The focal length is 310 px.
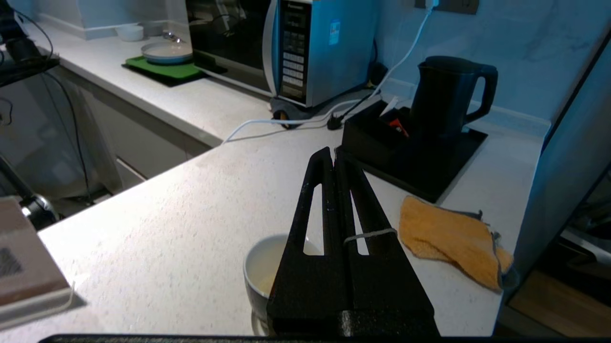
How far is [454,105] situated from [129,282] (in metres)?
0.720

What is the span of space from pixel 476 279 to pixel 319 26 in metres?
0.614

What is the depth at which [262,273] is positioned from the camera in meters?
0.343

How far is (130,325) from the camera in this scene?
373 millimetres

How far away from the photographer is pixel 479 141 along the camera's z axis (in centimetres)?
76.9

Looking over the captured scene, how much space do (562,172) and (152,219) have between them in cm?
104.6

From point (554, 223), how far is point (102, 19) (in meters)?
1.999

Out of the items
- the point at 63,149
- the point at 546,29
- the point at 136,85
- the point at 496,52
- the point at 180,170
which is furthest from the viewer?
the point at 63,149

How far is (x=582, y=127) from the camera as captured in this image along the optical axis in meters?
0.795

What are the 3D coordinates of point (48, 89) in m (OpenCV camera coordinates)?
(-1.146, -0.381, 1.382)

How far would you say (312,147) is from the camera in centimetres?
72.4

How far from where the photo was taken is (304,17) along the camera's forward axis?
2.323 ft

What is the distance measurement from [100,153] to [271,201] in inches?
53.72

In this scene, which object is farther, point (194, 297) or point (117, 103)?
point (117, 103)

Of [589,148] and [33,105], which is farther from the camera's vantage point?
[33,105]

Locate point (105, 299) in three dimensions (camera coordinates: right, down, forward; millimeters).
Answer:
(-258, 162, 398)

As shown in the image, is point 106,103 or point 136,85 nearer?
point 136,85

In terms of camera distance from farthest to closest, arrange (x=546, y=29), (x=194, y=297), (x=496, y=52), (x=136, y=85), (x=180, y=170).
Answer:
(x=136, y=85) → (x=496, y=52) → (x=546, y=29) → (x=180, y=170) → (x=194, y=297)

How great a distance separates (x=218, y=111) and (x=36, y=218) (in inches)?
29.75

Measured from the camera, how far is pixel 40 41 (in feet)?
4.447

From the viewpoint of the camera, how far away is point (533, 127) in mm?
840

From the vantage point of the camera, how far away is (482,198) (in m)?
0.604

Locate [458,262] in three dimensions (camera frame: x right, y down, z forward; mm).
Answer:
(228, 130, 454)
